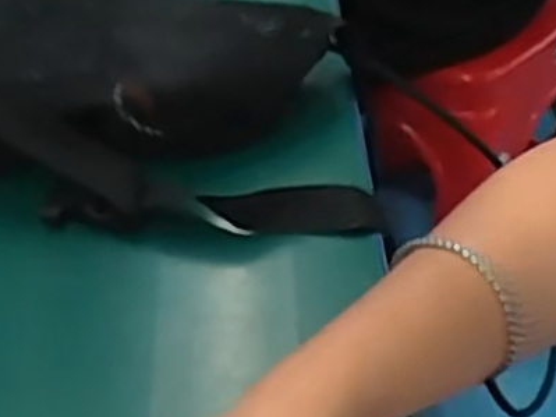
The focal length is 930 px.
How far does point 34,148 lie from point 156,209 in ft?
0.23

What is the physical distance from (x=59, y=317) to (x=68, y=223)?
0.06 metres

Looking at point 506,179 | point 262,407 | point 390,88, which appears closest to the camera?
point 262,407

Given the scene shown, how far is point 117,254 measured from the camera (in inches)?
18.43

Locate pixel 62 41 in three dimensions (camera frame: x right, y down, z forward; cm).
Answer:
(-11.9, -9.2, 50.6)

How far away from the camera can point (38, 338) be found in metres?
0.42

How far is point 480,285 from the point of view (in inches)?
13.78

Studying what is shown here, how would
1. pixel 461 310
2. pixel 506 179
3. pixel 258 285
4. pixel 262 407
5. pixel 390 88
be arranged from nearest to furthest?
pixel 262 407 → pixel 461 310 → pixel 506 179 → pixel 258 285 → pixel 390 88

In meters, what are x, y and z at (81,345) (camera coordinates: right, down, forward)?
(-0.091, 0.063, 0.422)

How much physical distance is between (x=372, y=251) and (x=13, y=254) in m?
0.18

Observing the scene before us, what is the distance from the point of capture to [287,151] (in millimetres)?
534

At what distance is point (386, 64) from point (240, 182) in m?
0.55

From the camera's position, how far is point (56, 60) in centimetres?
50.3

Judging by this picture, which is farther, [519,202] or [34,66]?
[34,66]

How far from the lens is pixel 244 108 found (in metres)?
0.52

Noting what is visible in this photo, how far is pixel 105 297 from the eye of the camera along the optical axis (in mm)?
442

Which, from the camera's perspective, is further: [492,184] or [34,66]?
[34,66]

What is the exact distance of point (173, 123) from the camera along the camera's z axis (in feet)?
1.63

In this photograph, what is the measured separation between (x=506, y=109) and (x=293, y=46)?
563 mm

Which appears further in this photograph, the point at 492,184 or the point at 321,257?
the point at 321,257

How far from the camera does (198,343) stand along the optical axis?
41.8 cm

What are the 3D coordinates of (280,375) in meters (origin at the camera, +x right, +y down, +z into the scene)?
(0.001, 0.055, 0.308)

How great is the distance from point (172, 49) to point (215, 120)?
45 millimetres
